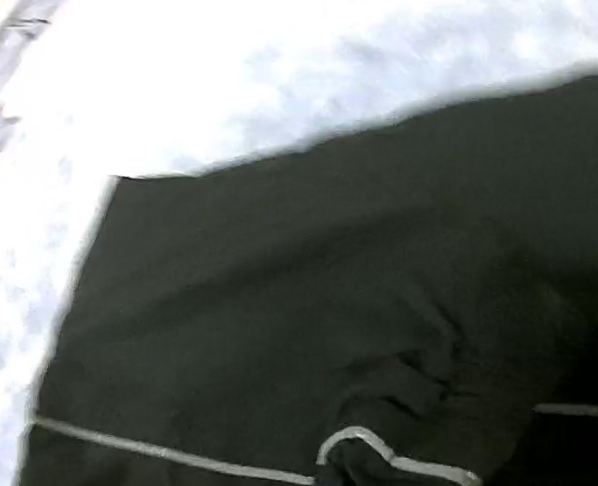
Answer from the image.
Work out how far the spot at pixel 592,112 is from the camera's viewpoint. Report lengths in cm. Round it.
Estimated at 18 cm.
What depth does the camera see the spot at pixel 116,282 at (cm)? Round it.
It's roughly 24 cm from the lens.
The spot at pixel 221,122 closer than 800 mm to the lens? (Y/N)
Y
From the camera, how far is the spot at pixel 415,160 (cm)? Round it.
Roughly 21 cm.
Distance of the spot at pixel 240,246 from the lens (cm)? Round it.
About 22 cm from the camera.
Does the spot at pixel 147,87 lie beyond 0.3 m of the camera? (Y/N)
Y
